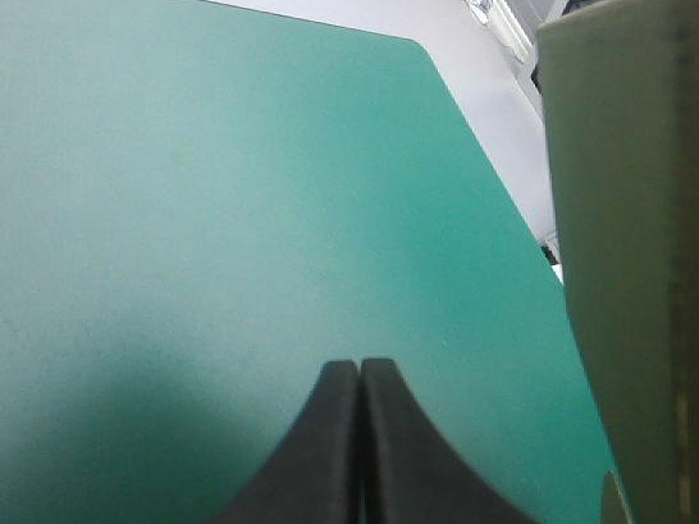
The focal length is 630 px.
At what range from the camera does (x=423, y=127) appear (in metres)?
0.784

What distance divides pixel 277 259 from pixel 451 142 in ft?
1.342

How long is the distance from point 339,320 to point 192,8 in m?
0.318

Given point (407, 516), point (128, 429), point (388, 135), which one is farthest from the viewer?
point (388, 135)

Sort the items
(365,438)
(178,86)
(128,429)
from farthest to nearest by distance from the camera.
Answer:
(178,86), (128,429), (365,438)

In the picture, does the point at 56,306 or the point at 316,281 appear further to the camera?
the point at 316,281

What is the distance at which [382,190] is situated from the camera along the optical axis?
65.0 centimetres

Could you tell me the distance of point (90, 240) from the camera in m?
0.389

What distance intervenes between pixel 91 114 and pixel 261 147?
0.490 feet

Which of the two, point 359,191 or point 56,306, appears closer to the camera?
point 56,306

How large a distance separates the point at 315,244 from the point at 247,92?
15.6 cm

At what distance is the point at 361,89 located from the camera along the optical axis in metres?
0.721

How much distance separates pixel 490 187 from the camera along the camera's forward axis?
842 mm

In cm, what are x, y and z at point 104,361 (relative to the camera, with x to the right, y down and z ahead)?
(-13.8, 5.6, 36.1)

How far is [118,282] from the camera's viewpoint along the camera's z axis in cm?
38.9

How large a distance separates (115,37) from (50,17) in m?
0.049

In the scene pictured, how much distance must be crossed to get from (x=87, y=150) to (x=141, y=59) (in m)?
0.117

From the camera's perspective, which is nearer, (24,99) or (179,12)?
(24,99)

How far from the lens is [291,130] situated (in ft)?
1.929

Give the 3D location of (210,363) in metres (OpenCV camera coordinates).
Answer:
(-0.089, 0.064, 0.408)

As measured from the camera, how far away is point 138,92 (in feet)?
1.565

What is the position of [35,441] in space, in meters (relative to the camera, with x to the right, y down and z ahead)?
(-0.155, 0.088, 0.319)

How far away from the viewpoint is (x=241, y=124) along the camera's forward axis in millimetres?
541
